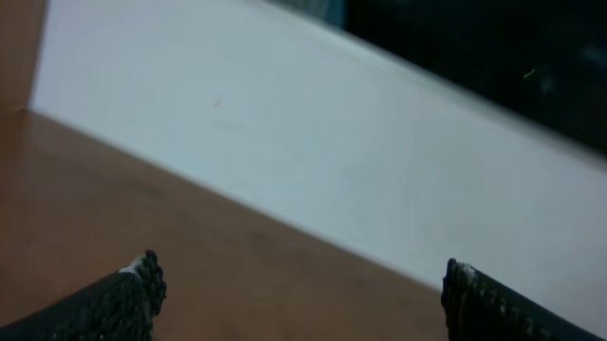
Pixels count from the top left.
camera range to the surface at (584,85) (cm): 61
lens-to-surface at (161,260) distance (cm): 41
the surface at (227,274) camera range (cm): 44
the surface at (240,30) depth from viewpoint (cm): 56
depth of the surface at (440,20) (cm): 60
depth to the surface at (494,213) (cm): 61
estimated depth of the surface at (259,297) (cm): 42
